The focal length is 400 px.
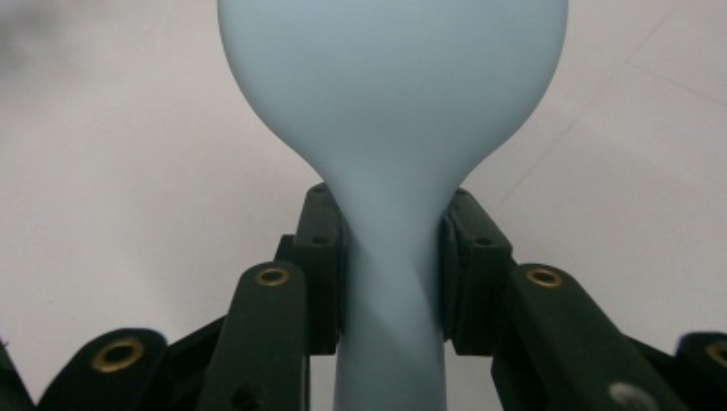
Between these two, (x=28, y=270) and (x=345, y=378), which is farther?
(x=28, y=270)

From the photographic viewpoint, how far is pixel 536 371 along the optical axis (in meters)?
0.061

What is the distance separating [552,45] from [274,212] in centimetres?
15.8

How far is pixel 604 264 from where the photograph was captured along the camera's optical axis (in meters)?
0.184

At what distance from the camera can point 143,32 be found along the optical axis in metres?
0.289

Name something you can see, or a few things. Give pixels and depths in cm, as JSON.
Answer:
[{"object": "blue handle", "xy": [392, 288], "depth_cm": 8.7}]

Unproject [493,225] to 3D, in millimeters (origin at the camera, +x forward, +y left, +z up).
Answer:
(84, -27, -4)

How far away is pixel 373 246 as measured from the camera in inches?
3.41

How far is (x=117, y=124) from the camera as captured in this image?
246mm

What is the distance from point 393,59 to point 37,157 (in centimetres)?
26.1

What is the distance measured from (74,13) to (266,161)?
22.8cm

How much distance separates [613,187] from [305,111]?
185 millimetres

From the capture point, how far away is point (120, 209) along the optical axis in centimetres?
21.5

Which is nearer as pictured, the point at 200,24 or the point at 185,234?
the point at 185,234

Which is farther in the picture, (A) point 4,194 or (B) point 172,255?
(A) point 4,194

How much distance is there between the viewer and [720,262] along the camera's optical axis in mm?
181

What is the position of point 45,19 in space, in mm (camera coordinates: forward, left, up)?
(304, 249, 146)

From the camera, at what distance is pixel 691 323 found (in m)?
0.170
